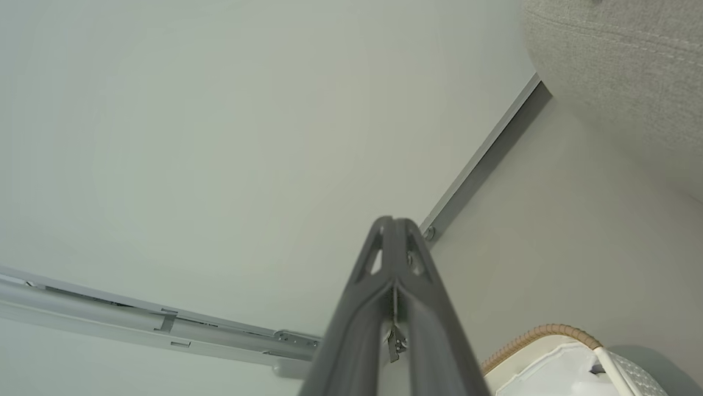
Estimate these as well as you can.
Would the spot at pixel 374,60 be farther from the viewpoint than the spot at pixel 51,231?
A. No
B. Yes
A.
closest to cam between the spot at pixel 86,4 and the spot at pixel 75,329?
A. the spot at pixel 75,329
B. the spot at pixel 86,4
B.
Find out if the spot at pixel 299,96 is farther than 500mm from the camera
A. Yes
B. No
A.
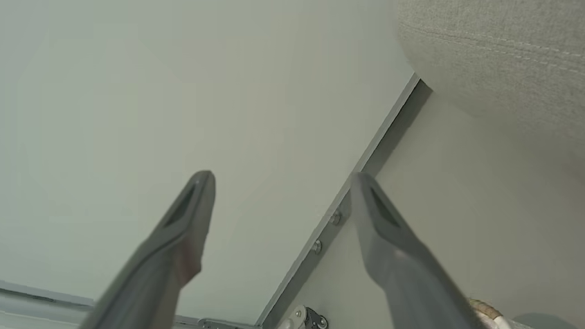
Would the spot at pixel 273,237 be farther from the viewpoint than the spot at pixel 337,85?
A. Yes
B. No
A.
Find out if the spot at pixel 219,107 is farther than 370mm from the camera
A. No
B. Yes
B.
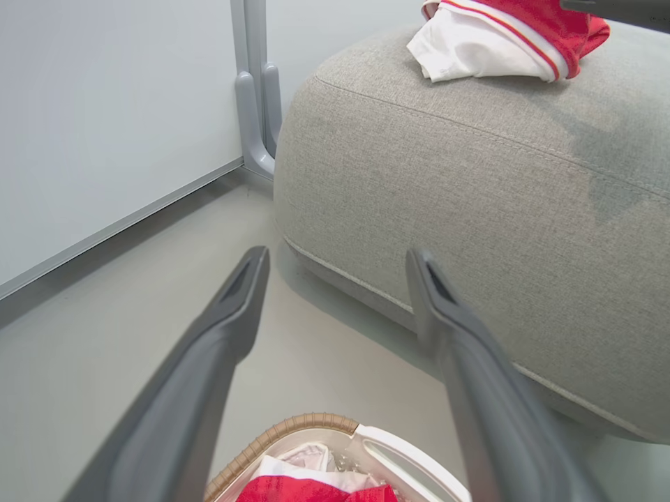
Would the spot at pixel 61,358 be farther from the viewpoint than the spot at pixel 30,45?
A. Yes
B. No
A.
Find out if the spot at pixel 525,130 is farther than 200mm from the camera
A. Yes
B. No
A.
